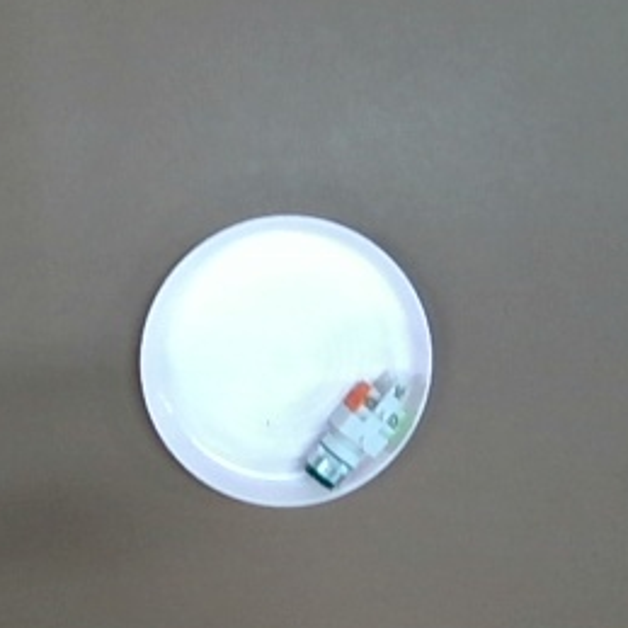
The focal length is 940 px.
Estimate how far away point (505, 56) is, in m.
0.588
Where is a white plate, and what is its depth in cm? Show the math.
Pixel: (284, 311)
Opposite edges: (141, 361), (430, 361)
Apparent size = 430 − 141 = 289 px
True size ≈ 18.4 cm
Distance from the camera = focal length × true size ÷ apparent size = 940 × 18.4 ÷ 289 = 59.8 cm
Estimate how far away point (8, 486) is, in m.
0.619
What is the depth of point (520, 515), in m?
0.624
